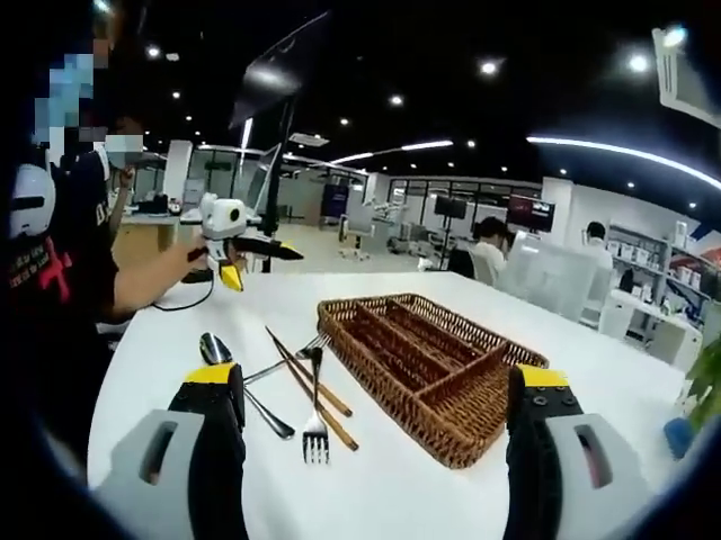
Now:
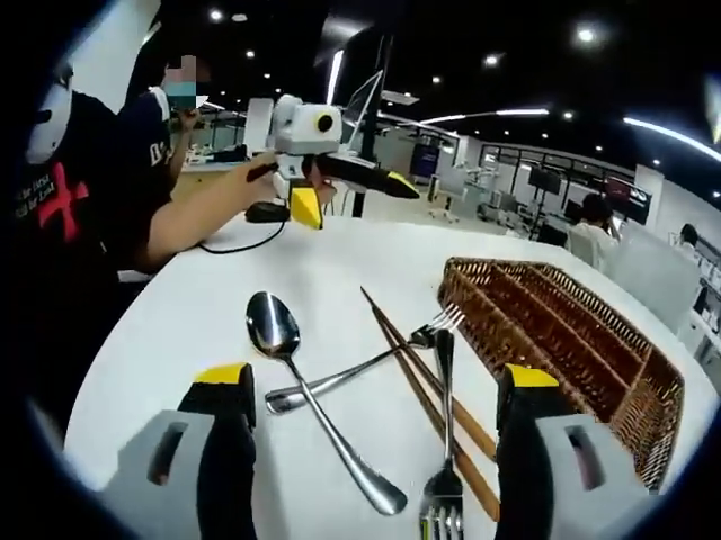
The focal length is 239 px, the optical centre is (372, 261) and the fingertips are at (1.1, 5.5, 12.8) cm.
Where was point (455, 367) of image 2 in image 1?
[321, 367]
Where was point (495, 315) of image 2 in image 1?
[346, 338]
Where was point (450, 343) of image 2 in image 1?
[319, 355]
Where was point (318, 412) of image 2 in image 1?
[246, 392]
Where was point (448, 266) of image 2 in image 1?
[320, 307]
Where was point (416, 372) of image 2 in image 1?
[298, 371]
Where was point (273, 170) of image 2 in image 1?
[205, 253]
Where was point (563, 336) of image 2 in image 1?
[403, 345]
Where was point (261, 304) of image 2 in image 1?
[208, 340]
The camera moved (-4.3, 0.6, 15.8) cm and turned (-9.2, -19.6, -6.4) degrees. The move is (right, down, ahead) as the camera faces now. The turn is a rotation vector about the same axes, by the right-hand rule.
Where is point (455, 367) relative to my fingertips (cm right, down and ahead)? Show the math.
In image 1: (321, 367)
Lens distortion: too large to triangulate
Depth by eye: about 18.8 cm
Right of the camera: about 7.4 cm
Down from the camera: about 9.5 cm
Offset = (right, down, depth) - fingertips = (7.4, 9.5, 18.8) - (1.1, 5.5, 12.8) = (6.3, 4.0, 6.0) cm
If I closed now, would that point be between the fingertips? no
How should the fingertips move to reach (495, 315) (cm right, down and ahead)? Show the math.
In image 1: (346, 338)
Lens distortion: too large to triangulate
Depth by eye: about 18.6 cm
Right of the camera: about 10.8 cm
Down from the camera: about 4.8 cm
Offset = (right, down, depth) - fingertips = (10.8, 4.8, 18.6) - (1.1, 5.5, 12.8) = (9.7, -0.7, 5.8) cm
If I closed now, would that point be between the fingertips? no
